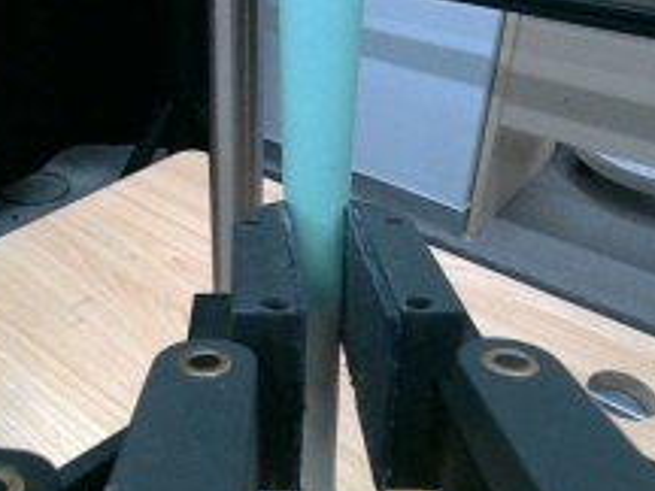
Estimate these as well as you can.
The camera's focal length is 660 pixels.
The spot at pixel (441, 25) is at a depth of 60 inches.
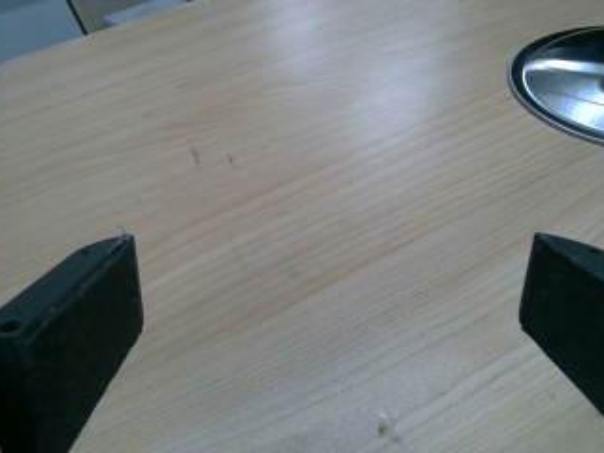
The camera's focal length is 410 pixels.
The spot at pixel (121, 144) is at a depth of 12 inches.
